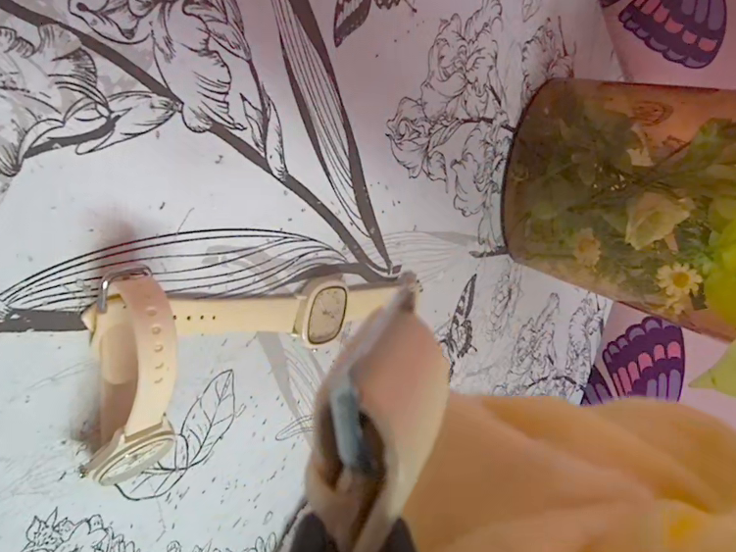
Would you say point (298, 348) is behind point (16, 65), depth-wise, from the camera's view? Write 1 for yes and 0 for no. 1
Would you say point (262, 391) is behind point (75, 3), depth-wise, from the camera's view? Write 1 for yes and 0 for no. 1
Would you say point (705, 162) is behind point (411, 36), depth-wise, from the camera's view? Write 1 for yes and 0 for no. 1
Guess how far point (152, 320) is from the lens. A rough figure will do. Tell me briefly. 22 centimetres.
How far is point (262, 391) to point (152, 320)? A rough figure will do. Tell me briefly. Estimated: 11 centimetres.
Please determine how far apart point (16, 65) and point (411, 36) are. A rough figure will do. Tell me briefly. Somewhere around 21 centimetres.
